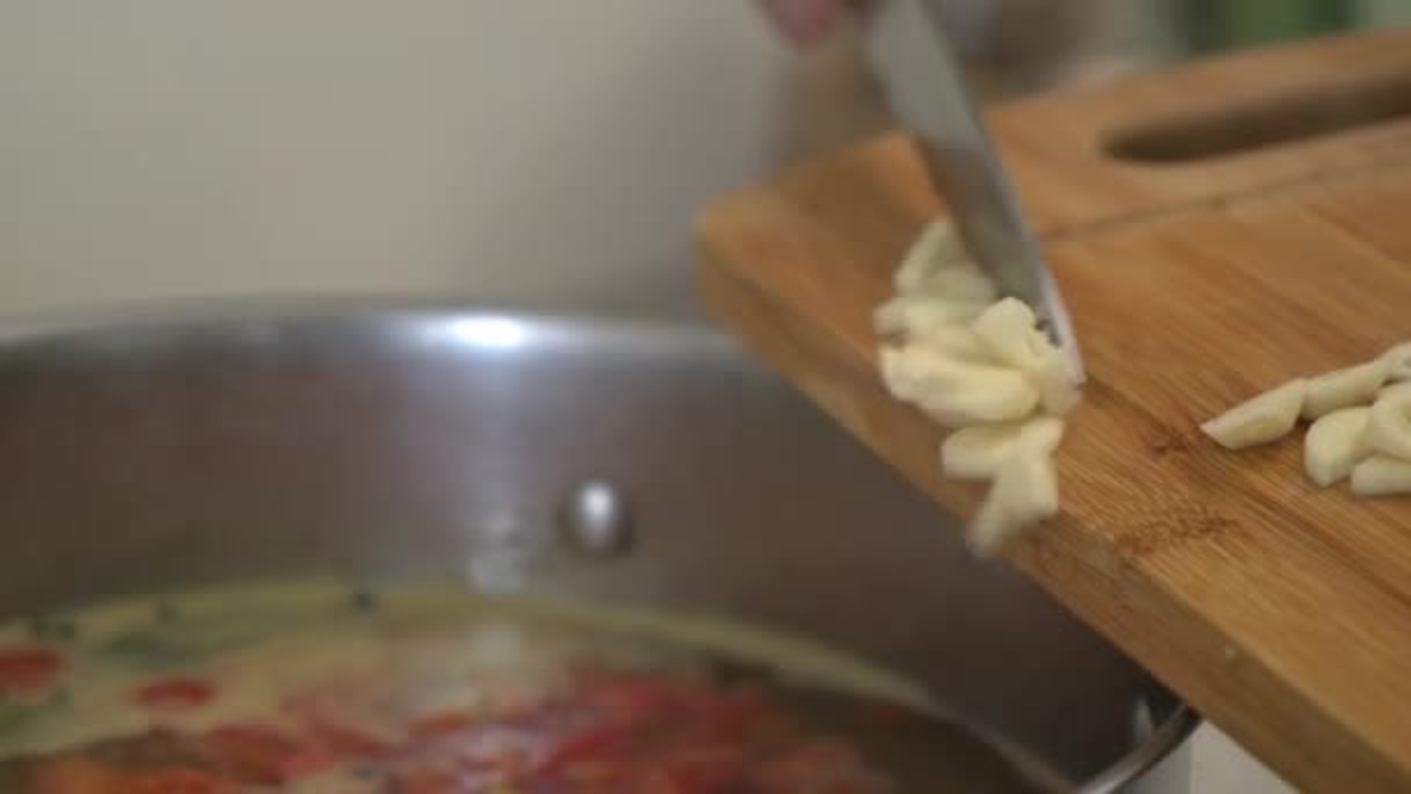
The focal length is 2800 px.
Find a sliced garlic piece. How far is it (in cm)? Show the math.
Pixel: (973, 393)
Endpoints: (917, 393), (1038, 395)
Size in the image = √((1038 − 917)² + (395 − 393)²) = 121 px
Real size ≈ 2.3 cm
Distance from the camera = focal length × real size / size in the image = 2800 × 2.3 / 121 = 53.2 cm
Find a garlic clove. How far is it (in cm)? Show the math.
Pixel: (996, 446)
Endpoints: (941, 463), (1061, 428)
Size in the image = √((1061 − 941)² + (463 − 428)²) = 125 px
Real size ≈ 2.3 cm
Distance from the camera = focal length × real size / size in the image = 2800 × 2.3 / 125 = 51.5 cm
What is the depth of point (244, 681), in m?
0.681
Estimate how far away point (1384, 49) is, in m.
0.700
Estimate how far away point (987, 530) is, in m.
0.516
